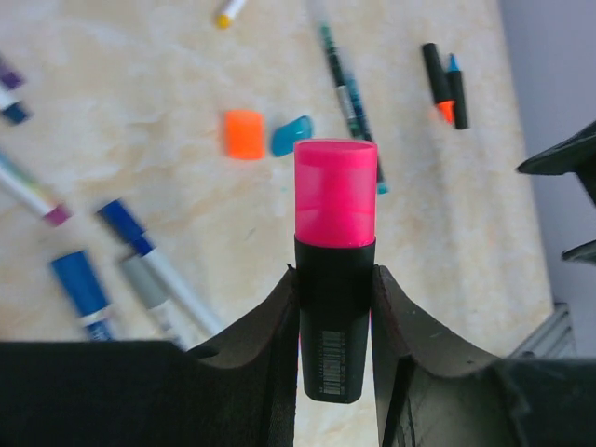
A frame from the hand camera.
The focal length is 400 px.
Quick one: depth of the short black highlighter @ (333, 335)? 0.134 m
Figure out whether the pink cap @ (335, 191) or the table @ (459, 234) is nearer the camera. The pink cap
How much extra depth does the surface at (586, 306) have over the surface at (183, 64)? 0.413 m
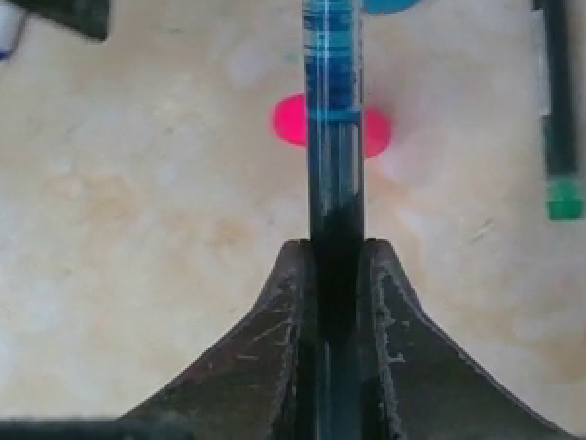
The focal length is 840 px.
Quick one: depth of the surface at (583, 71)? 0.229 m
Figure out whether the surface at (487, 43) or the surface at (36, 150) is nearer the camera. The surface at (487, 43)
